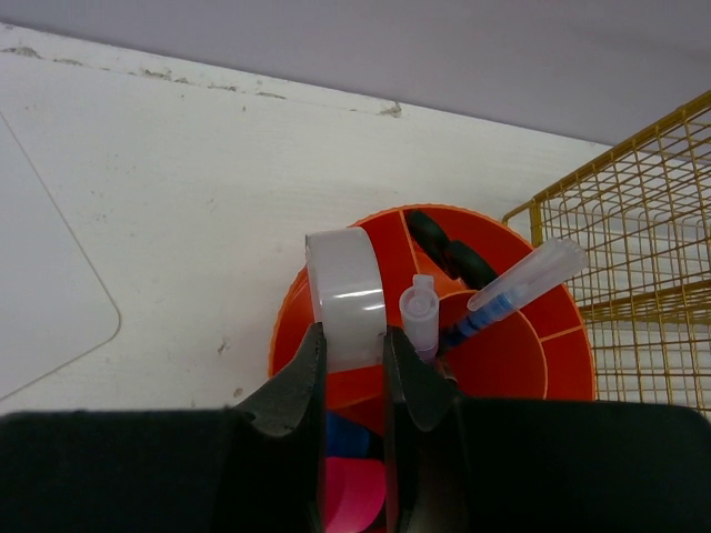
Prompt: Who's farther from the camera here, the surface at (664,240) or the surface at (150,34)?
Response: The surface at (664,240).

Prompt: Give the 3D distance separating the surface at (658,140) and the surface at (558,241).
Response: 95 mm.

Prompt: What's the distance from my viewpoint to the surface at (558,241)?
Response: 149 mm.

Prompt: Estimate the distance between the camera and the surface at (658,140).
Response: 195 mm.

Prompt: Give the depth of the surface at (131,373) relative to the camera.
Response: 236 mm.

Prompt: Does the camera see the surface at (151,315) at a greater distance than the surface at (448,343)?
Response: Yes.

